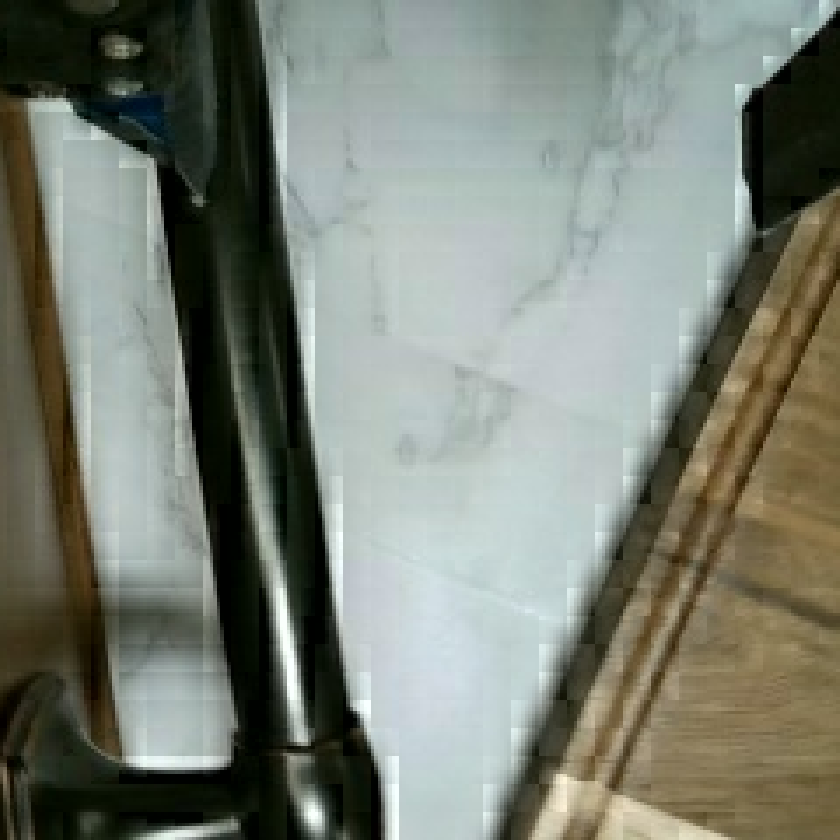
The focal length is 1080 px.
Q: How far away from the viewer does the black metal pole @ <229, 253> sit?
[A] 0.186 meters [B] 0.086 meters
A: A
